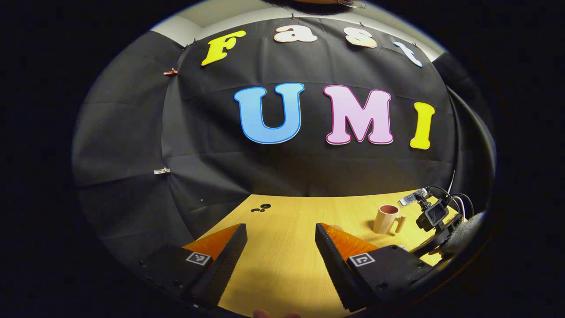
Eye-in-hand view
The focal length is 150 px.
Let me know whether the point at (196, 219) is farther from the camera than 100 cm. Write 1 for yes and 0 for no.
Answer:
0
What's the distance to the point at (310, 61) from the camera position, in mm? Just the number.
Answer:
528
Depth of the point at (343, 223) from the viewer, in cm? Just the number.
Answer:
47.4
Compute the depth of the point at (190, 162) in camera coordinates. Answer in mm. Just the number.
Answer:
642
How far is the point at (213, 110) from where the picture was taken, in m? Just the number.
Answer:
0.640
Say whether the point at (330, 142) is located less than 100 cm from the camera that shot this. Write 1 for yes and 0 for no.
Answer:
1
